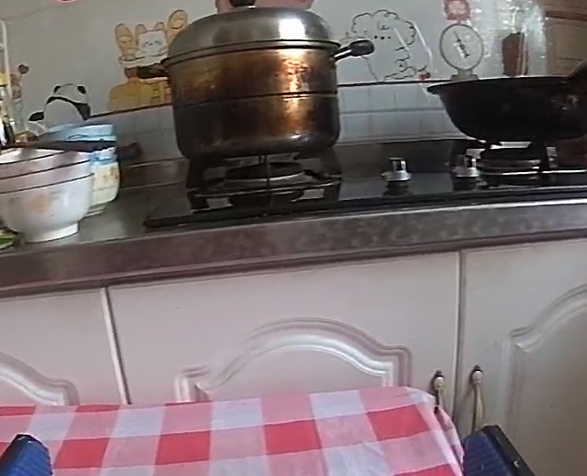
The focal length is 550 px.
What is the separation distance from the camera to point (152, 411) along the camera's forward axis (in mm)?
598

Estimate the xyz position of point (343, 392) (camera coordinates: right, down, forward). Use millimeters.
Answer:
(58, 176, 611)

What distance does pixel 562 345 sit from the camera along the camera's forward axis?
669 millimetres

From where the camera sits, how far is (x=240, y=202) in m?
0.74

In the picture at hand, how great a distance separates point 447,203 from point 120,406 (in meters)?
0.45

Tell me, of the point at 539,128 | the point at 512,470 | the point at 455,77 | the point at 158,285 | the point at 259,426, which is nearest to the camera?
the point at 512,470

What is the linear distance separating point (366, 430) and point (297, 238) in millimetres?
212

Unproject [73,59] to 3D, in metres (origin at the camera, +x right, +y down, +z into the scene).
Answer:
(-0.443, -0.374, 1.022)

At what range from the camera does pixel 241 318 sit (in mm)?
617

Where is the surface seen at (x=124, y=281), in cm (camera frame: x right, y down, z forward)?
(-18.9, 4.7, 59.4)

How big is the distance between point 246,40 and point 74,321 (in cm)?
42.5

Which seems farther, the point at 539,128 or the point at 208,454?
the point at 539,128

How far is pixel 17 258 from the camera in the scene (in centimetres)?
55.4

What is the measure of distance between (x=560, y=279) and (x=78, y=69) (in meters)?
0.95

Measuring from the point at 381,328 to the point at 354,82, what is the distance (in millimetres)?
623

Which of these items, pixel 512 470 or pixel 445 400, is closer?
pixel 512 470

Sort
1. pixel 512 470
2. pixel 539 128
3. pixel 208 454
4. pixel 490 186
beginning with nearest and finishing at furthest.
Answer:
pixel 512 470 → pixel 208 454 → pixel 490 186 → pixel 539 128

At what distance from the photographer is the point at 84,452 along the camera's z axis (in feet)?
1.70

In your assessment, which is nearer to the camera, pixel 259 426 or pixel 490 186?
pixel 259 426

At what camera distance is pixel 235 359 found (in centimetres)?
62.8

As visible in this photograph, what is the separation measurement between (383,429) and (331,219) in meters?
0.23

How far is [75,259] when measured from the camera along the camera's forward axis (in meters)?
0.56

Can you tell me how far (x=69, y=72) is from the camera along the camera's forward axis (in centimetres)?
102.7
